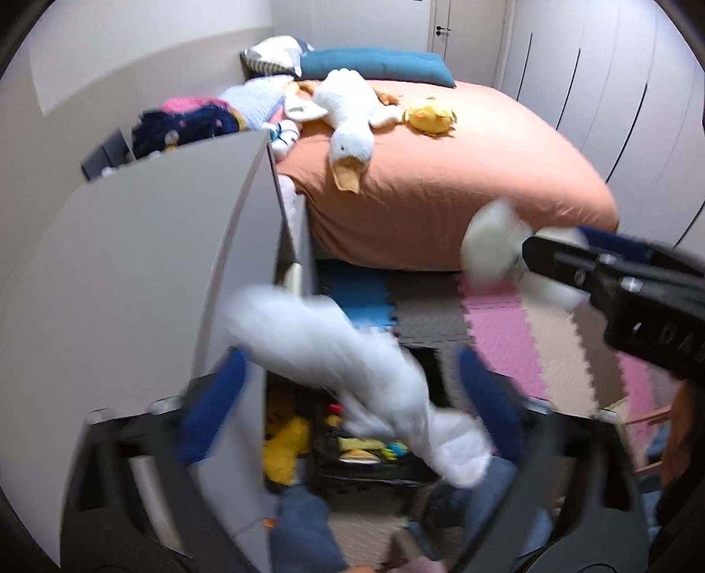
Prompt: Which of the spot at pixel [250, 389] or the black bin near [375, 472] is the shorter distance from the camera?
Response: spot at pixel [250, 389]

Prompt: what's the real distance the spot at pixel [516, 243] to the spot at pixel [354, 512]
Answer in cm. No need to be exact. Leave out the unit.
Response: 84

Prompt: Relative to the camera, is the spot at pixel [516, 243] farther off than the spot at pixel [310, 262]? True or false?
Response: false

